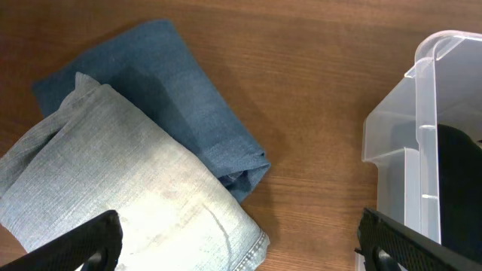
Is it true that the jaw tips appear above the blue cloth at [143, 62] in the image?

no

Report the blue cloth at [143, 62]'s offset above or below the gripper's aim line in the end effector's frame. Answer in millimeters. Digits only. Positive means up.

23

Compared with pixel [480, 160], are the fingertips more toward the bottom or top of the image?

bottom

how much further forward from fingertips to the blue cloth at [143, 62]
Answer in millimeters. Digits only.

225

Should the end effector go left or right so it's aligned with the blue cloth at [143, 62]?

left

